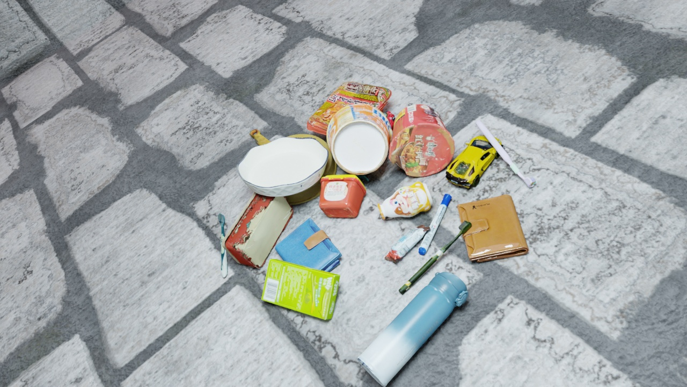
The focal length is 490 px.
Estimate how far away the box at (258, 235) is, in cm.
107.8
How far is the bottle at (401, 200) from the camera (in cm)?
101.0
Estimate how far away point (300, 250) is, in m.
1.008
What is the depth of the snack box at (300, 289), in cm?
95.9
